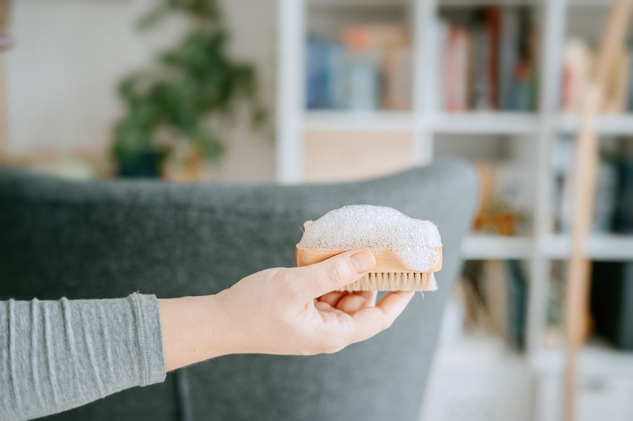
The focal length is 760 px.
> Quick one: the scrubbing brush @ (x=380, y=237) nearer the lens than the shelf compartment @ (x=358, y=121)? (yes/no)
yes
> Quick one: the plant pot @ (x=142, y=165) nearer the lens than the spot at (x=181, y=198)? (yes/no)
no
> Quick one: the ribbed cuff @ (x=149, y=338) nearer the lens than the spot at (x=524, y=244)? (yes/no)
yes
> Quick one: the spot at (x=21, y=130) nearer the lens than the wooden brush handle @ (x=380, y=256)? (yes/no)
no
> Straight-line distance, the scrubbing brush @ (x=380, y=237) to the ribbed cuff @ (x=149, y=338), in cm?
around 19 centimeters
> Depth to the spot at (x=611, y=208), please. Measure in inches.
around 83 inches
